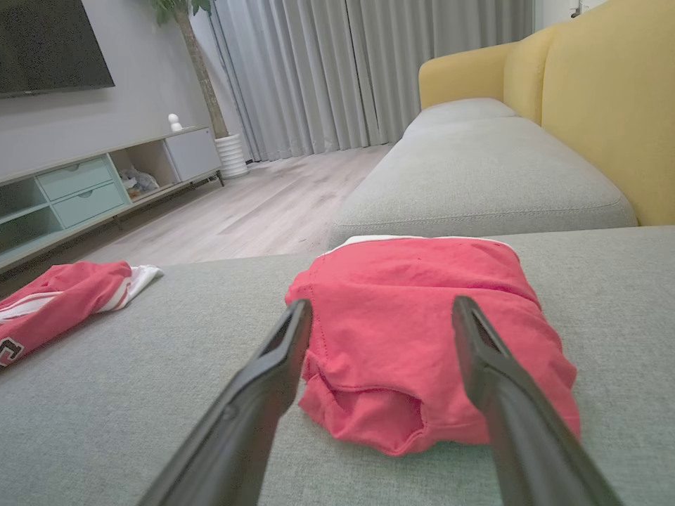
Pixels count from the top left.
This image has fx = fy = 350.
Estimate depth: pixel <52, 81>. It's about 223.8 cm away.
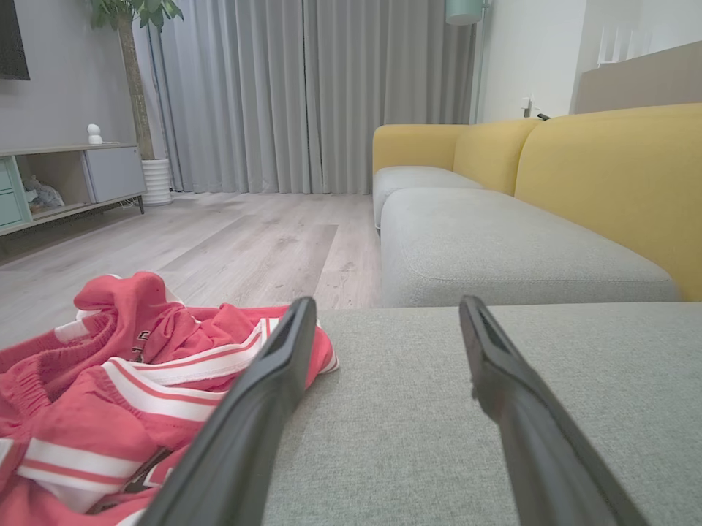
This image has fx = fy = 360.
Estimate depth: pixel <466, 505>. It's about 18.8 cm away.
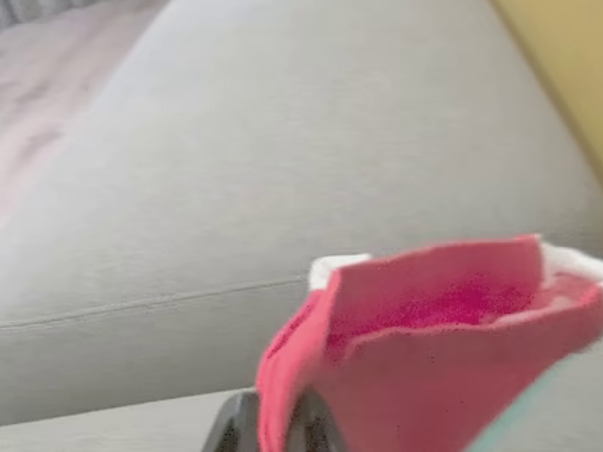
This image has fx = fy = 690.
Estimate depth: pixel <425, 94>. It's about 68.5 cm away.
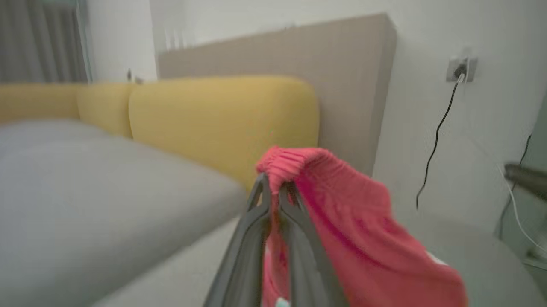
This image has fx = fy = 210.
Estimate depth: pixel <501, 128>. It's about 74.2 cm away.
